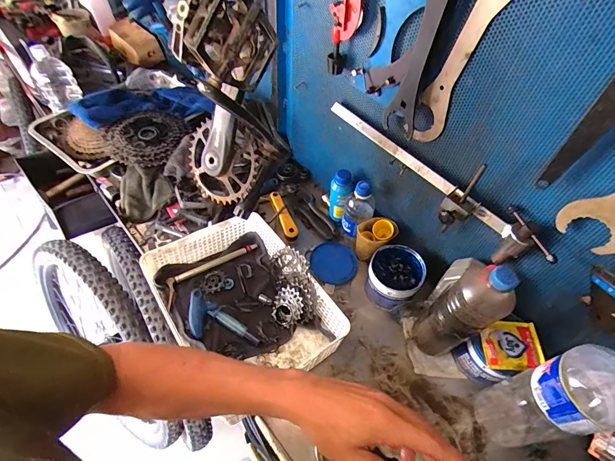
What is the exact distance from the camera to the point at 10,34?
855 mm

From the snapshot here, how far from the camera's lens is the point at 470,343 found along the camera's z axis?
1.844 feet

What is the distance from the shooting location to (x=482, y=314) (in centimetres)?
46.5

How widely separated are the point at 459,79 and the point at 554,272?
0.32 meters

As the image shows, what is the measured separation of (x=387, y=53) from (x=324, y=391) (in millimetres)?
465

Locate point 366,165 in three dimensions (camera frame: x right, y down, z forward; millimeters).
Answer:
(119, -132, 685)

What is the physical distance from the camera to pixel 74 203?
95.6cm

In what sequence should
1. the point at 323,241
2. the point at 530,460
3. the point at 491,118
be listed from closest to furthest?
the point at 491,118, the point at 530,460, the point at 323,241

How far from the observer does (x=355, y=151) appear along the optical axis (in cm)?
69.0

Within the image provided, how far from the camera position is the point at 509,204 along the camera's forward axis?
48.9 cm

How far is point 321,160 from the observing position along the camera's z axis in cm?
82.8

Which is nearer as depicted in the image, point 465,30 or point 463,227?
point 465,30

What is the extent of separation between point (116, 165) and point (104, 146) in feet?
0.20

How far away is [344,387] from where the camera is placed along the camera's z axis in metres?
0.35

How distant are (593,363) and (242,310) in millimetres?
498

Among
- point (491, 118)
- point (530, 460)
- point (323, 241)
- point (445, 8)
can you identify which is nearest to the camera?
point (445, 8)

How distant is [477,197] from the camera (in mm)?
520

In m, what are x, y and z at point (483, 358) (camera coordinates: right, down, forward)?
(0.282, 0.206, 0.543)

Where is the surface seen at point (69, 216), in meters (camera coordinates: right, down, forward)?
(-0.692, -0.040, 0.984)

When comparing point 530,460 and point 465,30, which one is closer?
point 465,30

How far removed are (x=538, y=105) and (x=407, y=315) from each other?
41.7 centimetres

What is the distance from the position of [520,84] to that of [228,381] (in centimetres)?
48.9

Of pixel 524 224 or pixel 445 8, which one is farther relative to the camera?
pixel 524 224
